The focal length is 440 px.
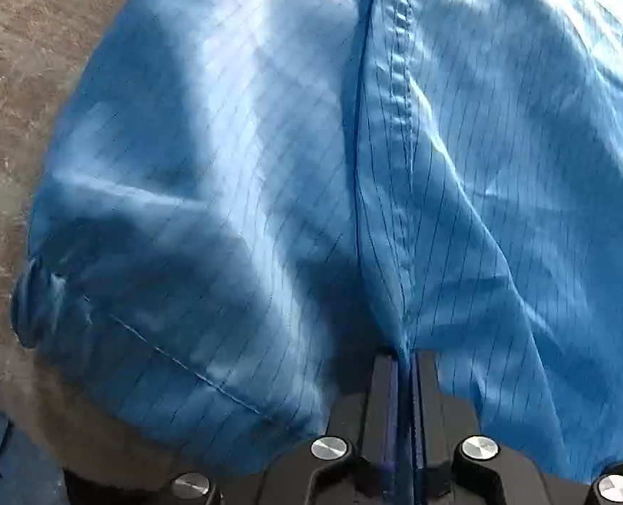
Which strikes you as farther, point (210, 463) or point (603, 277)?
point (603, 277)

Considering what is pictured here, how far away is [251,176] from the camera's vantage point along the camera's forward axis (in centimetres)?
10.3

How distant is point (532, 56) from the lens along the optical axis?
14.2 cm

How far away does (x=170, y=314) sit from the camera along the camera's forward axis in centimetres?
9.3

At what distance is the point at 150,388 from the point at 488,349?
89mm

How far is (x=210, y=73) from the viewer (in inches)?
3.98

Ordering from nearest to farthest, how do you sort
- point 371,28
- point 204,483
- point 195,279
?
point 204,483
point 195,279
point 371,28

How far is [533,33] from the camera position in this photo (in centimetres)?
14.3

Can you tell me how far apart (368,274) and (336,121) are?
1.72 inches

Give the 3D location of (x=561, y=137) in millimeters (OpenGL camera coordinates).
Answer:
(92, 44, -140)

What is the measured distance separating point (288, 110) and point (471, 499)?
10.1 cm

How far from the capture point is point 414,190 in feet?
0.370

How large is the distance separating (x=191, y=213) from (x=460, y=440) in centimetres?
7.1

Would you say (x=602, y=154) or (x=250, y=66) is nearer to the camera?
(x=250, y=66)

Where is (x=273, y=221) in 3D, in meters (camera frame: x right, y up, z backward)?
(-0.009, 0.007, -0.105)

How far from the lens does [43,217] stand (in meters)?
0.090

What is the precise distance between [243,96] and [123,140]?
32 millimetres

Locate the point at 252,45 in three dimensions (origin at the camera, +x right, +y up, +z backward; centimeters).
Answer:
(-1.8, 5.7, -11.1)

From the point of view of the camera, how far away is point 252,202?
0.101 m

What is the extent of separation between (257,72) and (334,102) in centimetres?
2.4

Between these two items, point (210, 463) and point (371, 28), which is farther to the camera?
point (371, 28)

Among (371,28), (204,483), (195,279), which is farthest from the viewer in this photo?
(371,28)

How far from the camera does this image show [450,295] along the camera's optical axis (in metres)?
0.113
